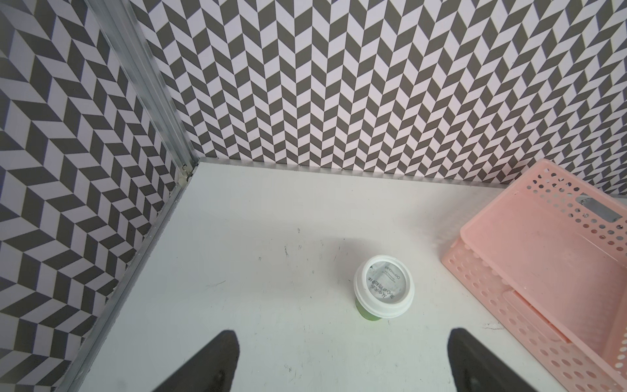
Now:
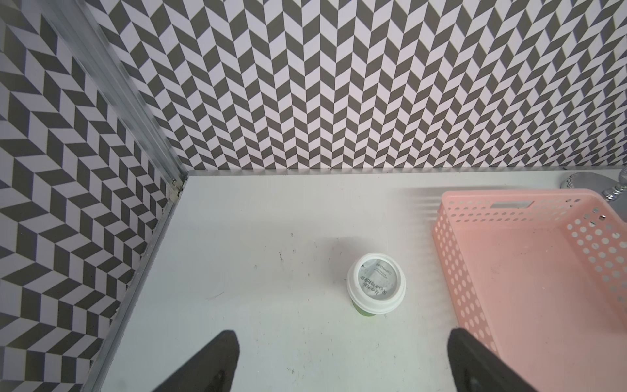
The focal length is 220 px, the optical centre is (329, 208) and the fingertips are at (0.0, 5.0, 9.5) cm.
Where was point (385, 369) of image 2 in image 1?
[386, 377]
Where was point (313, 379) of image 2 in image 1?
[310, 379]
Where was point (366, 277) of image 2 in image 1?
[373, 279]
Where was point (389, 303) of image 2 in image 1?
[396, 308]
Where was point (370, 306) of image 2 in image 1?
[377, 309]
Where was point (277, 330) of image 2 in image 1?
[277, 325]
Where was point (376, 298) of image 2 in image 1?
[383, 301]
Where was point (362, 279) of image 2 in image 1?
[369, 281]
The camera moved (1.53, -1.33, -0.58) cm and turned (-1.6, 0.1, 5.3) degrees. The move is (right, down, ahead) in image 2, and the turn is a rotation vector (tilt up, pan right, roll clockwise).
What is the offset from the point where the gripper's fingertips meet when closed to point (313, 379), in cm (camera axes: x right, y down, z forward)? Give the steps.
Same point in image 1: (310, 379)
Lens distortion: small
Without the rotation = (310, 379) rotated by (1.6, -0.1, -5.3) degrees = (325, 370)
Shift in x = 325 - 313 = 12 px
Pixels from centre = 325 - 329 = -4 px
Depth = (focal length * move right - pixels from centre * move ahead) / shift = (220 * 1.53 - (-4) * (-0.58)) / 12 = (336.6 - 2.32) / 12 = 334.28 / 12 = 27.9 cm
Right of the camera ~ -2.3 cm
Down from the camera ~ 20.3 cm
Offset = (right, down, depth) - fingertips = (-2.3, 20.3, 27.9) - (0.0, 5.0, 9.5) = (-2.3, 15.3, 18.4) cm
Between the fingers? no
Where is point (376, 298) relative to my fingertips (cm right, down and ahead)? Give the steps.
Same point in image 1: (383, 301)
Lens distortion: small
Without the rotation = (383, 301) rotated by (1.6, -0.1, -5.3) degrees = (390, 289)
Shift in x = 390 - 376 = 14 px
Pixels from centre = 390 - 329 = 61 px
Depth = (focal length * move right - pixels from centre * move ahead) / shift = (220 * 1.53 - 61 * (-0.58)) / 14 = (336.6 - (-35.38)) / 14 = 371.98 / 14 = 26.6 cm
Right of the camera ~ 5.5 cm
Down from the camera ~ 10.2 cm
Offset = (right, down, depth) - fingertips = (5.5, 10.2, 26.6) - (0.0, 5.0, 9.5) = (5.5, 5.2, 17.1) cm
Between the fingers? no
